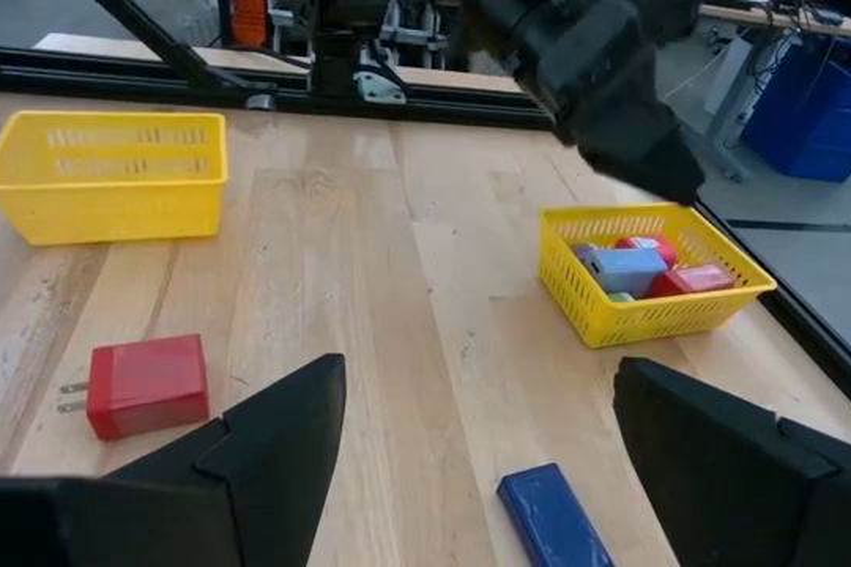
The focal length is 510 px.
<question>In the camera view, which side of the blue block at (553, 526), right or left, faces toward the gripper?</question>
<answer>Left.</answer>
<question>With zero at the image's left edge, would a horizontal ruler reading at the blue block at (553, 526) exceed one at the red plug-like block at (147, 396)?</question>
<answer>Yes.</answer>
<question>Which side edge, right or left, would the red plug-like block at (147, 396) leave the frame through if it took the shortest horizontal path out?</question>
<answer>Left.</answer>
